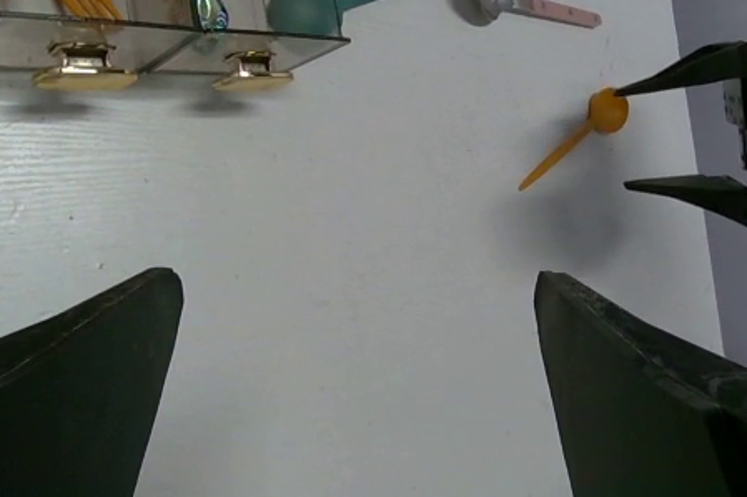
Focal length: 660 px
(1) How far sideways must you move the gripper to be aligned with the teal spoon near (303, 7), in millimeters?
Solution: 36 mm to the left to line up with the teal spoon near (303, 7).
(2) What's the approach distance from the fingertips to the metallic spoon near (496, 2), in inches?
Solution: About 14.3 in along the axis.
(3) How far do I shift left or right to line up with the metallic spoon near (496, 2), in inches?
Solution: 3.7 in to the right or so.
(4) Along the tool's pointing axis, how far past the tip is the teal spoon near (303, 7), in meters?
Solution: 0.222 m ahead.
